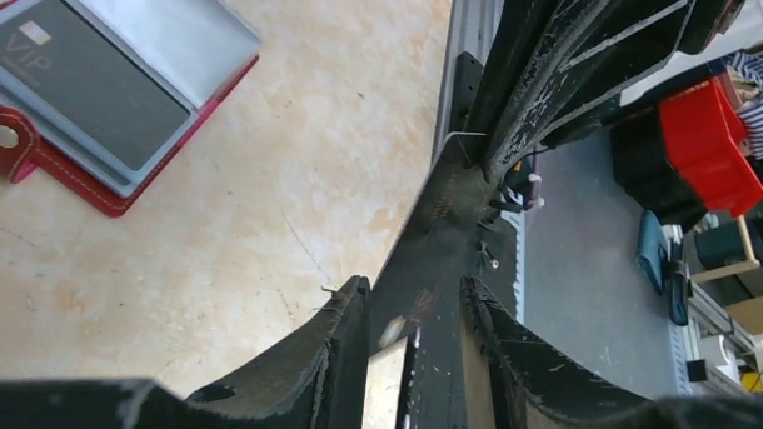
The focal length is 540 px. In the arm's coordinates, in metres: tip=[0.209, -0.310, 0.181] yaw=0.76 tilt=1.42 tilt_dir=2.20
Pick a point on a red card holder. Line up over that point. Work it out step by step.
Red card holder: at (8, 145)
Spot straight below the gripper: (386, 298)
Gap right in the picture: about -0.100 m
Gap up in the picture: about 0.073 m
Picture right, in the arm's axes = (cos(yaw), sin(yaw)) = (cos(0.76), sin(0.76)) = (0.725, 0.689)
Picture up, in the arm's axes = (-sin(yaw), cos(yaw)) = (-0.689, 0.725)
Move = gap right * picture right + gap up * picture up = -0.100 * (0.725, 0.689) + 0.073 * (-0.689, 0.725) = (-0.123, -0.016) m
New position = tip + move = (0.209, -0.310) + (-0.123, -0.016) = (0.086, -0.326) m
Distance to move = sqrt((-0.123)^2 + (-0.016)^2) = 0.124 m
Lined up before moving (within 0.02 m)? 0.124 >= 0.02, so no
